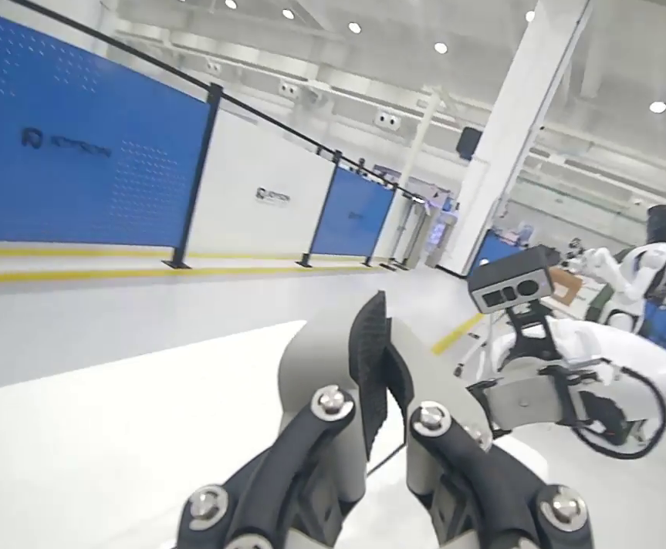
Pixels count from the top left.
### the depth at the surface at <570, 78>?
approximately 462.4 cm

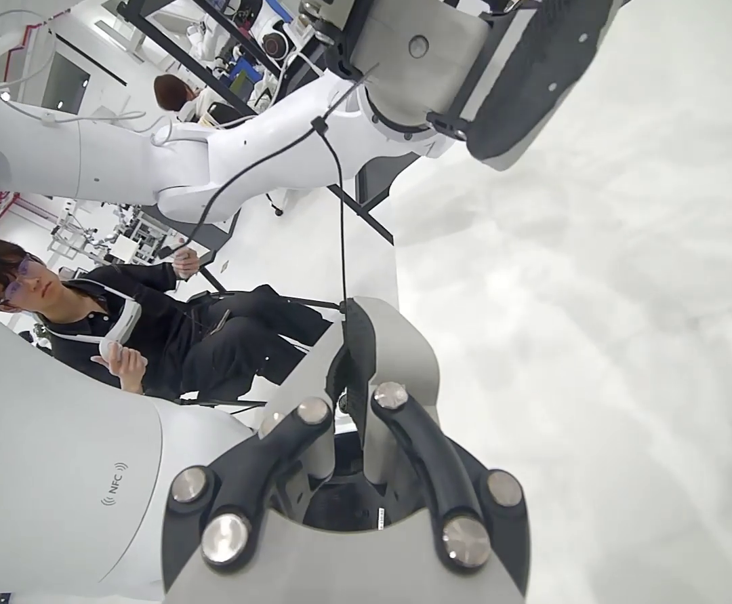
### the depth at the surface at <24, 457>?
approximately 24.3 cm

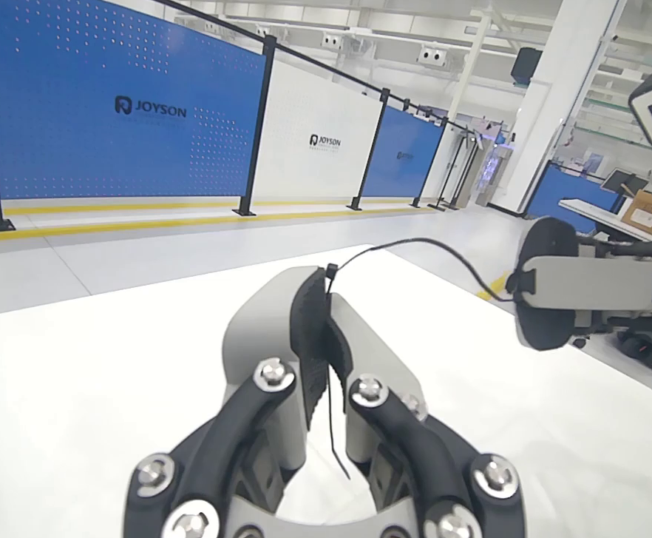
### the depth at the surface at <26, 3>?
approximately 140.3 cm

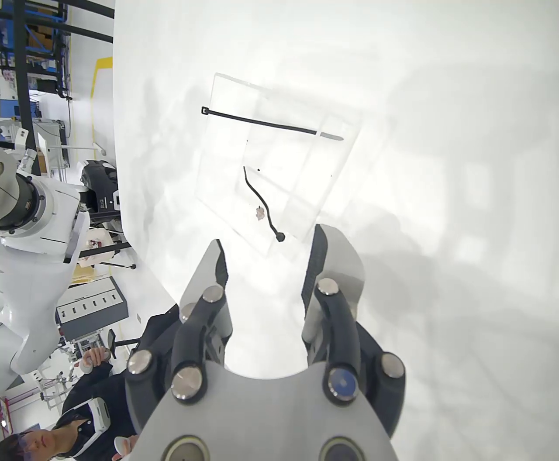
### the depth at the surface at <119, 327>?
approximately 275.9 cm

